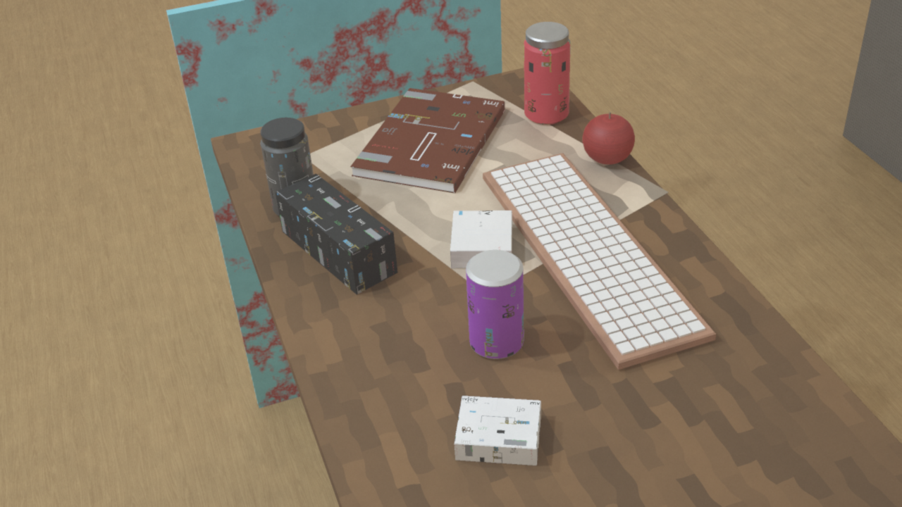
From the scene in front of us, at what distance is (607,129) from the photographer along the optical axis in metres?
1.548

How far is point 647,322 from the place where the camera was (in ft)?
4.258

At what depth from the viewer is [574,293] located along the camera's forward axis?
134.6 centimetres

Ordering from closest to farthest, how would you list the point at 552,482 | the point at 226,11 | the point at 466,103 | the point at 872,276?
the point at 552,482 < the point at 466,103 < the point at 226,11 < the point at 872,276

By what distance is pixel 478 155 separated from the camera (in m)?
1.630

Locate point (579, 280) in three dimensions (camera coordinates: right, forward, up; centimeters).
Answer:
(16.4, 136.1, -3.5)

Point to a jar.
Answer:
[547,72]

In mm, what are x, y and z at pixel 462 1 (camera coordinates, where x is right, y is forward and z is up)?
(22, 1988, 471)

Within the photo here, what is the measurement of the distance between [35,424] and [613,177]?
5.001ft

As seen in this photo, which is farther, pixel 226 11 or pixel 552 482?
pixel 226 11

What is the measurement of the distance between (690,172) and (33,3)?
269.0cm

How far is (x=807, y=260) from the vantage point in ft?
8.926

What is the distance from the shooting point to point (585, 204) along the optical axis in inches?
58.61

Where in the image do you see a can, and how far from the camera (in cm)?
(495, 303), 122.1 cm

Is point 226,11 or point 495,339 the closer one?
point 495,339

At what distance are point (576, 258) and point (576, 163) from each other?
0.250 m

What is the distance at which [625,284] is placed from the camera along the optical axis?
1350mm

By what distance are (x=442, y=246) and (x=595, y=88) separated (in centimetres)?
211.7

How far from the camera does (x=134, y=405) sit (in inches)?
95.80
